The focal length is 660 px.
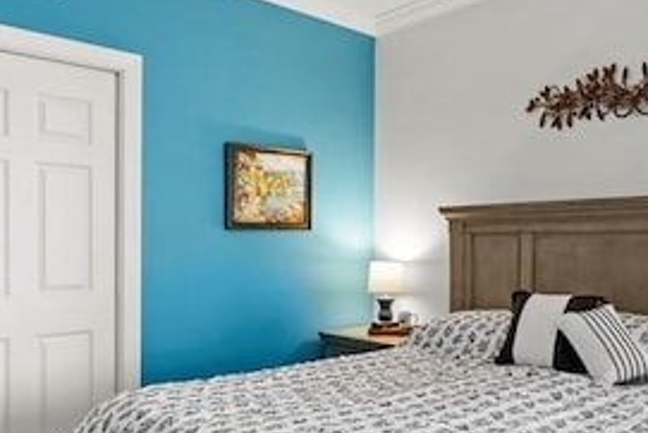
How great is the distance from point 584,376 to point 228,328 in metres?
1.93

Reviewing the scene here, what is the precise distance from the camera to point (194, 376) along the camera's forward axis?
340 centimetres

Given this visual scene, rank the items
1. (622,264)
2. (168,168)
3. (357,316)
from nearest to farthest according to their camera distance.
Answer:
(622,264) < (168,168) < (357,316)

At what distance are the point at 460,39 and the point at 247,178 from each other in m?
1.42

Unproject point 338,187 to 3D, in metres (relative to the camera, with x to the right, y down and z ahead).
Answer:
(0.11, -0.16, 4.04)

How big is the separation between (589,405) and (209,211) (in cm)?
222

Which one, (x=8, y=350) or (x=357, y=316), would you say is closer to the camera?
(x=8, y=350)

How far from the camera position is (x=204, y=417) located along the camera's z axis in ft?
5.68

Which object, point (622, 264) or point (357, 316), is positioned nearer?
point (622, 264)

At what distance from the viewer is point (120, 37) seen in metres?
3.23

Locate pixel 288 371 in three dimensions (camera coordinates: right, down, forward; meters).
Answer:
(-0.12, 0.58, 2.41)

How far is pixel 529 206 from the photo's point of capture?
125 inches

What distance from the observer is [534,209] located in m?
3.15

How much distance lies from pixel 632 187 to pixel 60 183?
255 centimetres

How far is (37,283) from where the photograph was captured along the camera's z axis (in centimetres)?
298

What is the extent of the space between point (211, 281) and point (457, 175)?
1471mm

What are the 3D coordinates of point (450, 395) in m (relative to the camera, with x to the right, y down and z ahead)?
(0.40, 0.56, 1.98)

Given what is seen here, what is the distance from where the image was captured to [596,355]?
2213 mm

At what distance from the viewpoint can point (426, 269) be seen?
151 inches

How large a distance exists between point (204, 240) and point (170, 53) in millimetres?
927

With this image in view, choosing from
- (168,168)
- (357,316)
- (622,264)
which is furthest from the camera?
(357,316)

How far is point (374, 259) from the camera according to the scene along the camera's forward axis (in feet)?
13.7
